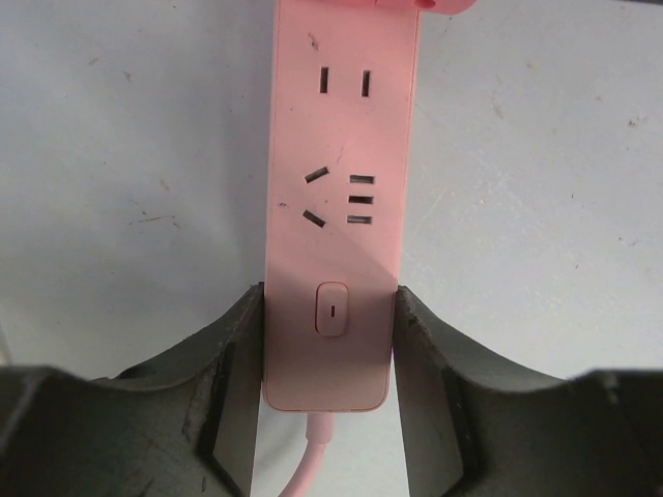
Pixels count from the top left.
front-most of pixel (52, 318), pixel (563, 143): Pixel (52, 318).
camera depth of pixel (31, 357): 14.6 centimetres.
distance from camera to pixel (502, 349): 18.2 centimetres.
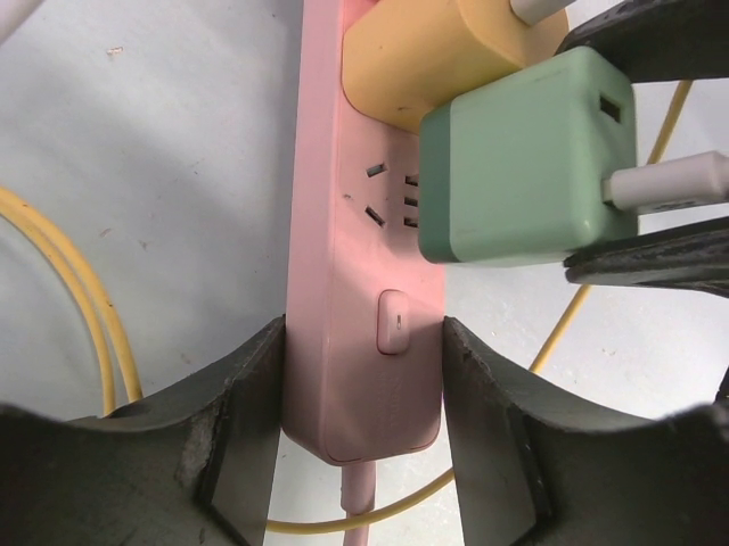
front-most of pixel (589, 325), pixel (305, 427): Pixel (305, 427).
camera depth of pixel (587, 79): 8.4 centimetres.
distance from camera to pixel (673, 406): 24.7 centimetres.
